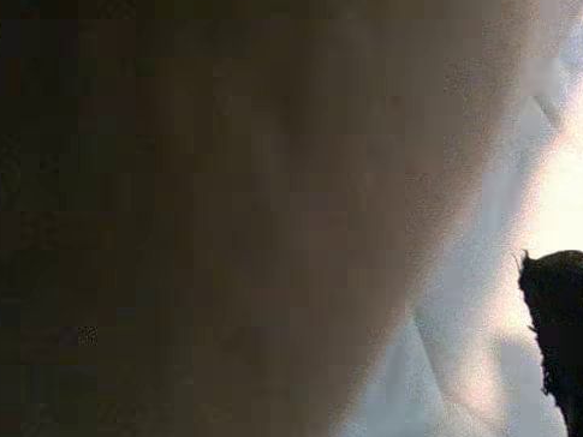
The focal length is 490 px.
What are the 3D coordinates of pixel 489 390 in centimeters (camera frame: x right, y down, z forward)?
(6.1, 5.3, 14.5)

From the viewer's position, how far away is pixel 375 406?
144 mm

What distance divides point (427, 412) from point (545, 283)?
2.76 inches

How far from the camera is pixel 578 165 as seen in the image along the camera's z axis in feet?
0.593

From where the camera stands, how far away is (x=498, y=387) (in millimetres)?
145

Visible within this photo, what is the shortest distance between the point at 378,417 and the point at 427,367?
0.070 ft

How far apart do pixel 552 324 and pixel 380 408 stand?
0.071 metres

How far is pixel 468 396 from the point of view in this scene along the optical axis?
14.4 cm

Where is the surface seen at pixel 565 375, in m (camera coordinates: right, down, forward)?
(0.047, 0.027, 0.081)

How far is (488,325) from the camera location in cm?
15.3

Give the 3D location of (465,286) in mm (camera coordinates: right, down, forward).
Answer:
(58, 23, 159)

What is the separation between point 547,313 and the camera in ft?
0.293

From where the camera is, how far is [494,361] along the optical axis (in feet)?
0.487

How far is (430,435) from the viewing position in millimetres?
140

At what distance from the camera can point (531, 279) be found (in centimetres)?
9.6
